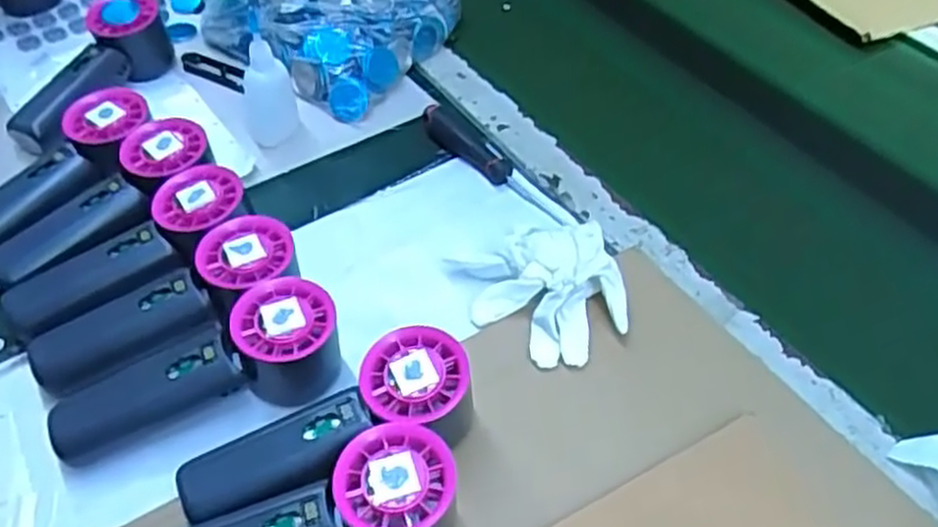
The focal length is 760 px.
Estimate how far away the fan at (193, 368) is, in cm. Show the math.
Opposite edges: (52, 409), (339, 341)
Actual size across the line of sight ≈ 16.5 cm
Size in pixels = √((339 - 52)² + (409 - 341)²) = 295 px
Depth = focal length · actual size / size in pixels = 760 · 16.5 / 295 = 42.5 cm
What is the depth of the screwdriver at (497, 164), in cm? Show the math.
Opposite edges: (424, 110), (568, 225)
Actual size across the line of sight ≈ 13.8 cm
Size in pixels = √((568 - 424)² + (225 - 110)²) = 184 px
Depth = focal length · actual size / size in pixels = 760 · 13.8 / 184 = 57.0 cm
